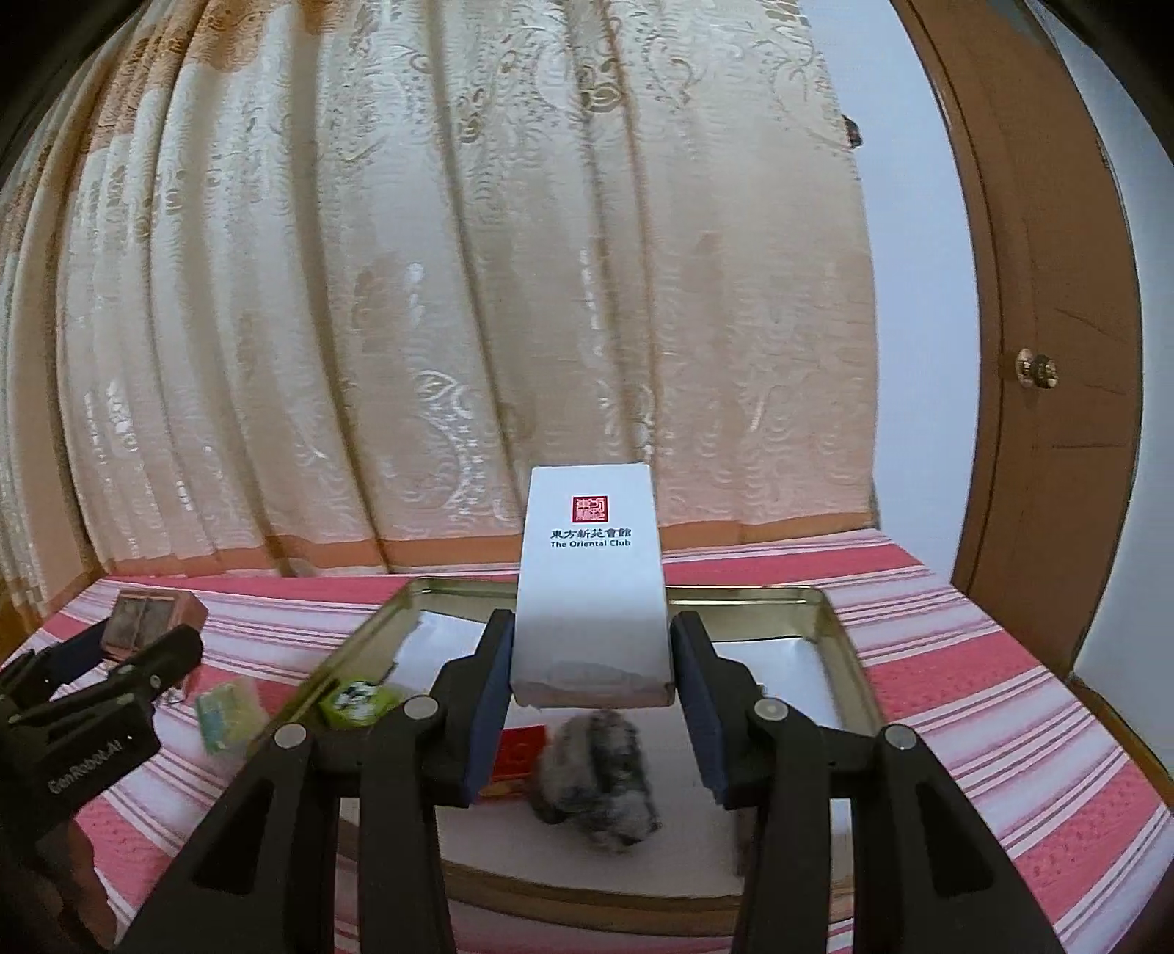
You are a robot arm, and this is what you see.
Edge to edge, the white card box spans 1.6 inches.
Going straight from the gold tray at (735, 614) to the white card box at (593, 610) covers 7.6 inches.
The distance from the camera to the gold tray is 11.0 inches.
